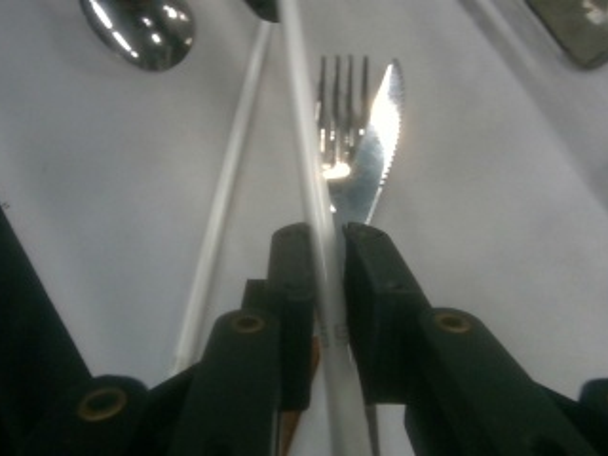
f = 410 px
sensor-to-point [386, 342] distance: 74 mm
less depth (point [342, 375] vs point [92, 361]): point [342, 375]
more distant of point [240, 266] / point [259, 316]: point [240, 266]
camera depth of point [190, 168]: 174 mm
point [593, 90] range from camera: 187 mm
range point [92, 361] to point [342, 375]: 120 mm
